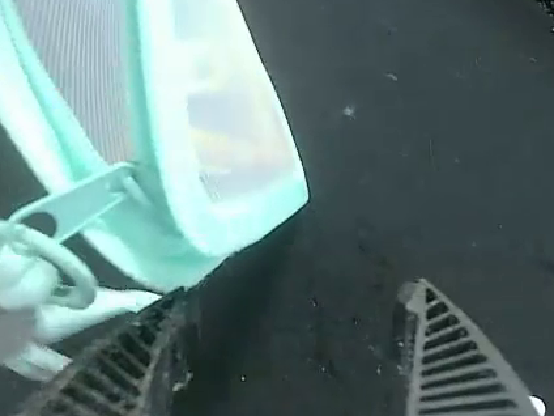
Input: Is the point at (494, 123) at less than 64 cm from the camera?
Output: Yes.
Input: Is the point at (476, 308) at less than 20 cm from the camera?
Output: No.
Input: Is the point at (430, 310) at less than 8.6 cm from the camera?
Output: No.
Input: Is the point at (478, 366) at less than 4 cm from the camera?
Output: No.
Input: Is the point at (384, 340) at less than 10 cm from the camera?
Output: No.
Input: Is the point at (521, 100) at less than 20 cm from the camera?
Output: No.
